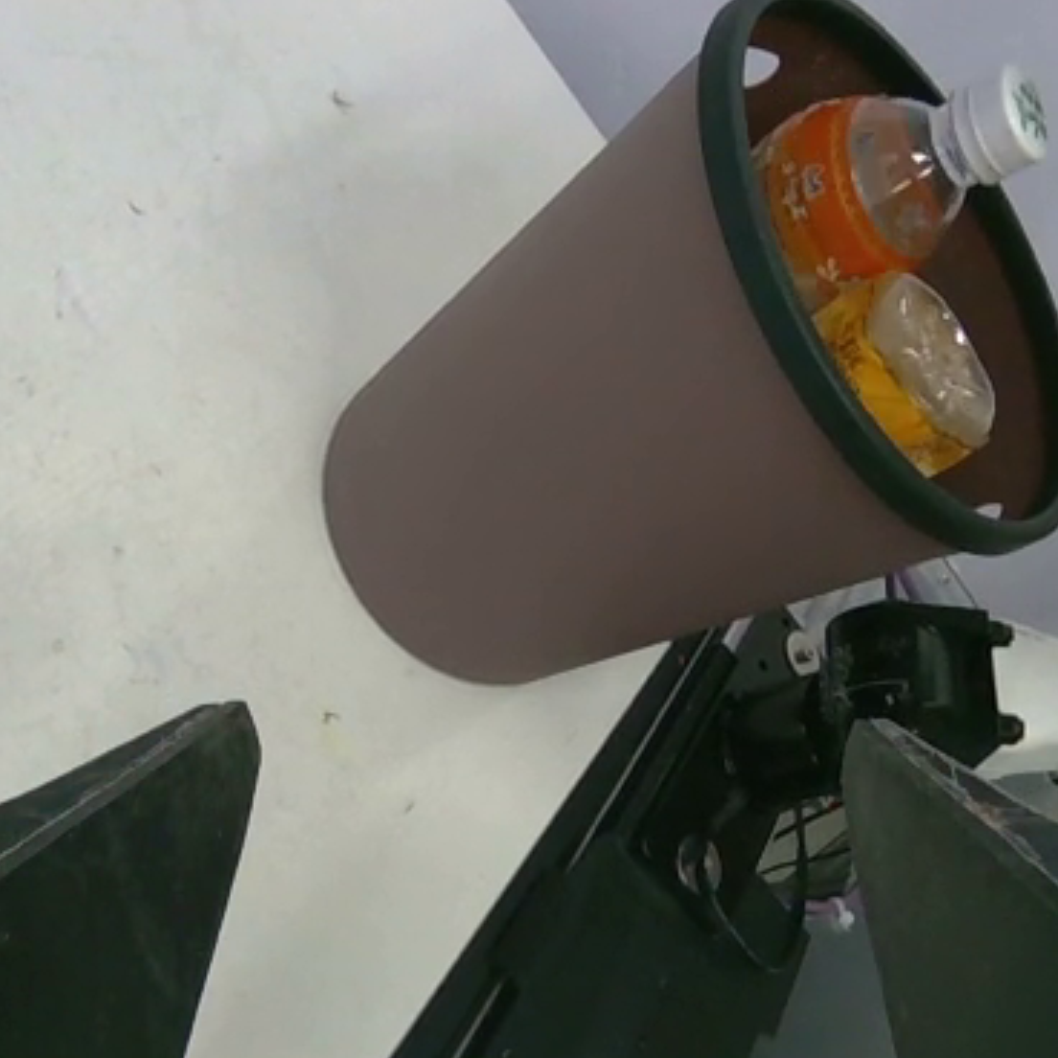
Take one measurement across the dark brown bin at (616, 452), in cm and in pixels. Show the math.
Actual size ≈ 17.1 cm
Opposite edges: (525, 227), (888, 571)
Size in pixels = √((888 - 525)² + (571 - 227)²) = 500 px
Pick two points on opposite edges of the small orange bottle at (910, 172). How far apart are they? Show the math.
Actual size ≈ 4.7 cm
Opposite edges: (879, 95), (938, 242)
Size in pixels = √((938 - 879)² + (242 - 95)²) = 158 px
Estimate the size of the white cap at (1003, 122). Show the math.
Actual size ≈ 2.9 cm
Opposite edges: (955, 147), (1043, 103)
Size in pixels = √((1043 - 955)² + (147 - 103)²) = 98 px
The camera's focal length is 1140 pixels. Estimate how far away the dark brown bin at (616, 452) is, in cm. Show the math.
Distance = focal length × actual size / size in pixels = 1140 × 17.1 / 500 = 39.0 cm
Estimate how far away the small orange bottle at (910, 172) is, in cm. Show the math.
Distance = focal length × actual size / size in pixels = 1140 × 4.7 / 158 = 33.9 cm
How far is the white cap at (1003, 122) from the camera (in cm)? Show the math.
Distance = focal length × actual size / size in pixels = 1140 × 2.9 / 98 = 33.7 cm
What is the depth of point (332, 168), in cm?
54.1
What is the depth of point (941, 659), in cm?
49.2
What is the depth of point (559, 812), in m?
0.519
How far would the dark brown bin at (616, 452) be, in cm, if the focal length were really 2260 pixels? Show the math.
Distance = focal length × actual size / size in pixels = 2260 × 17.1 / 500 = 77.3 cm
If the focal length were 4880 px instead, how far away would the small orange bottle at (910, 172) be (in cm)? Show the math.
Distance = focal length × actual size / size in pixels = 4880 × 4.7 / 158 = 145.2 cm
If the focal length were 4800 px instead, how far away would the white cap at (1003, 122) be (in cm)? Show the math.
Distance = focal length × actual size / size in pixels = 4800 × 2.9 / 98 = 142.0 cm
